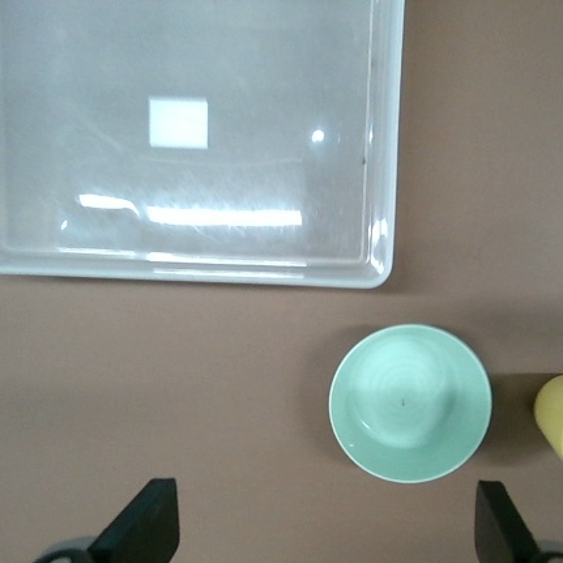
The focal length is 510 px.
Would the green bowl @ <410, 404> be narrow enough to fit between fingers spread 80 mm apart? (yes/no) no
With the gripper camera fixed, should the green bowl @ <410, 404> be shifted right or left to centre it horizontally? left
